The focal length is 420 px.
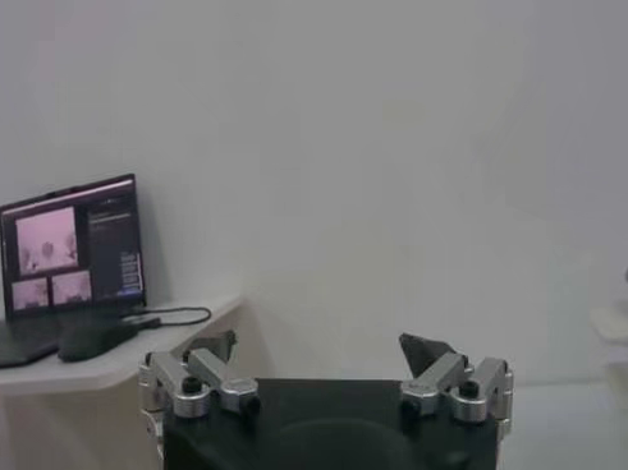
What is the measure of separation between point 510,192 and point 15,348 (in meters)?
0.78

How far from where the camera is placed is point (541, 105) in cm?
63.1

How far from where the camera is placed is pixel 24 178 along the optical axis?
2.971 ft

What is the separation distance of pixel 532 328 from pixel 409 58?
46.8 cm

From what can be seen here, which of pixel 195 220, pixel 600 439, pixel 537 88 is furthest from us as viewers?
pixel 195 220

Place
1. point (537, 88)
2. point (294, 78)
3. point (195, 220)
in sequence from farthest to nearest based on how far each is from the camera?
point (195, 220)
point (294, 78)
point (537, 88)

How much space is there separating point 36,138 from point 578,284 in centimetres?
106.9

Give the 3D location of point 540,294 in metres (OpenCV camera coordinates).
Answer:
(0.347, 0.091, 0.652)

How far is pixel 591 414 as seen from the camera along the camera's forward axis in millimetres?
547

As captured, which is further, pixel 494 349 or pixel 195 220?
pixel 195 220

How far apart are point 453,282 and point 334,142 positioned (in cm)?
30.4

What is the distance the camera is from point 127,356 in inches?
19.96

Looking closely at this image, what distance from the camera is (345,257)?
2.385 ft

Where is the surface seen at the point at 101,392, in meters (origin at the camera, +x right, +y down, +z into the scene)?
(-0.461, 0.343, 0.893)

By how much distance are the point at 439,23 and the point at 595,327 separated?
1.669 ft

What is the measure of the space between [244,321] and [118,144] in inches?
17.17

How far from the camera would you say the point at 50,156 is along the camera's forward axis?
34.73 inches

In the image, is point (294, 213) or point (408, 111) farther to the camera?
point (294, 213)

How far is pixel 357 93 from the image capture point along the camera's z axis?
0.70 metres

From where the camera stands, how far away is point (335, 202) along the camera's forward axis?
2.379 feet

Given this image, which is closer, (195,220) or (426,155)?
(426,155)

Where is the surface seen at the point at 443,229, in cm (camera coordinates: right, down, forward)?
(20.7, -0.9, 68.2)

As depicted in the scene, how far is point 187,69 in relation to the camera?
0.78 m
